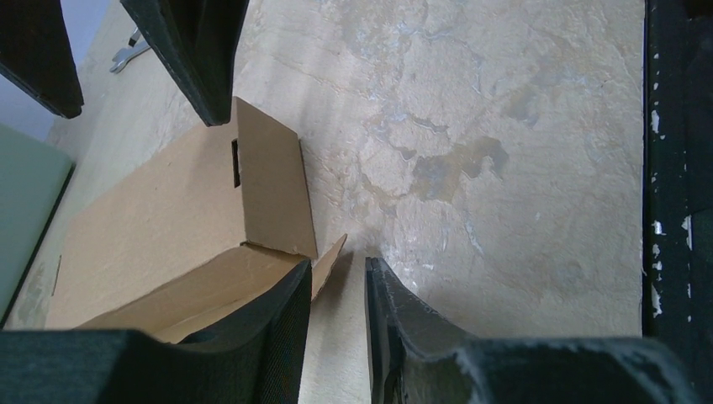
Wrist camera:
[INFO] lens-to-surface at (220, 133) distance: 0.20 m.
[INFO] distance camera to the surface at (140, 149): 0.36 m.
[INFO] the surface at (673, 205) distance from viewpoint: 0.13 m.
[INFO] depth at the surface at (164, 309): 0.20 m.
